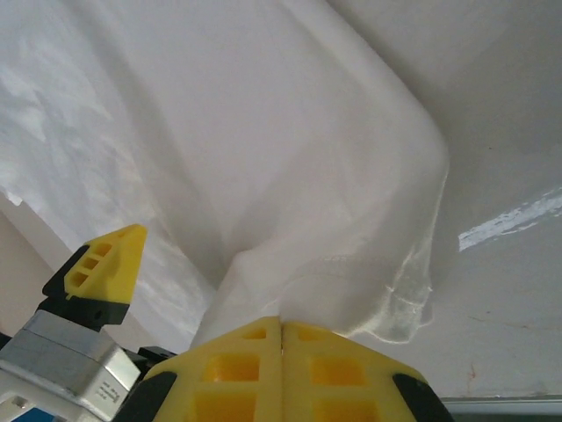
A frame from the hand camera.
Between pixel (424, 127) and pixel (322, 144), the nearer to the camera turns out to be pixel (424, 127).
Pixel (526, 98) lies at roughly 0.101 metres from the camera.
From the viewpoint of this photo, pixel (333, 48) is 0.126 metres away.
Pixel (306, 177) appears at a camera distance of 0.166 metres.
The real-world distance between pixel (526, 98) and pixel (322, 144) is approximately 0.074 metres.
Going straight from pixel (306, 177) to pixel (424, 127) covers 0.061 metres.
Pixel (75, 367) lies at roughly 0.135 metres from the camera.
